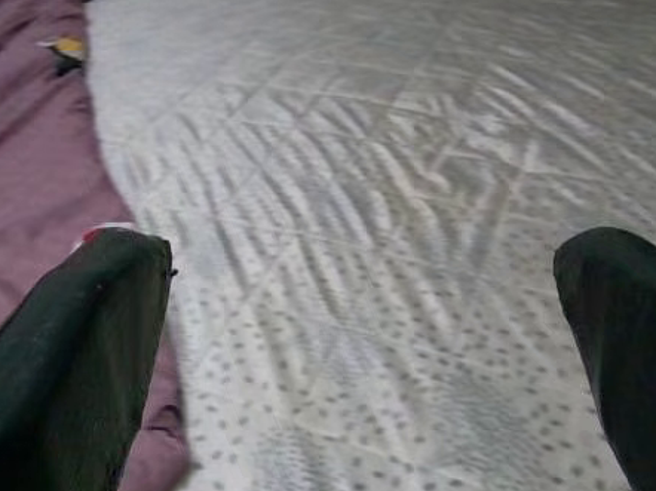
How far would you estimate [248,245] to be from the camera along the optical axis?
59.8 cm

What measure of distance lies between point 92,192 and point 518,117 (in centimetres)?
51.1

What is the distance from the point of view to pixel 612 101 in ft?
2.532

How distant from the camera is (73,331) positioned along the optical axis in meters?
0.068

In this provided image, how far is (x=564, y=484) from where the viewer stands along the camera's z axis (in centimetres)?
41.7

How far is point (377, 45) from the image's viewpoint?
91.7 centimetres

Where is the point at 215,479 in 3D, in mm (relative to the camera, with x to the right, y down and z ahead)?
(-77, 161, 426)

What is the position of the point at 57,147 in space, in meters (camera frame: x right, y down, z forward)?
(-0.318, -0.115, 0.701)

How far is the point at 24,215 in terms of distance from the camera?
600mm

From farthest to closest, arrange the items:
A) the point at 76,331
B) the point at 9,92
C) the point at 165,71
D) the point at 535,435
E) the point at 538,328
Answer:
1. the point at 165,71
2. the point at 9,92
3. the point at 538,328
4. the point at 535,435
5. the point at 76,331

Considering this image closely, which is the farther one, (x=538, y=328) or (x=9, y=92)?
(x=9, y=92)

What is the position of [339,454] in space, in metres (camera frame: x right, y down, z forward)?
(0.008, 0.147, 0.438)

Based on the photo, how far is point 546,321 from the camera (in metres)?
0.516

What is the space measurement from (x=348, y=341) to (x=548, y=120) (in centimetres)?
41.8

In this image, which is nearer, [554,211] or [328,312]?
[328,312]

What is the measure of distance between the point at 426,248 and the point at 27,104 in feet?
1.797

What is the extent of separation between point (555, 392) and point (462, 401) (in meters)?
0.072

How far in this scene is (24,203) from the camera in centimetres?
61.8

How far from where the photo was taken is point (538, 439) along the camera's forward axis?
44.1 cm

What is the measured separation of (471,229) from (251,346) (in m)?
0.247

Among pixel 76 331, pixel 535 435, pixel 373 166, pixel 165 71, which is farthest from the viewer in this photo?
pixel 165 71

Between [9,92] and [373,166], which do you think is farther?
[9,92]

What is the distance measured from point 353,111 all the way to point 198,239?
0.286 metres
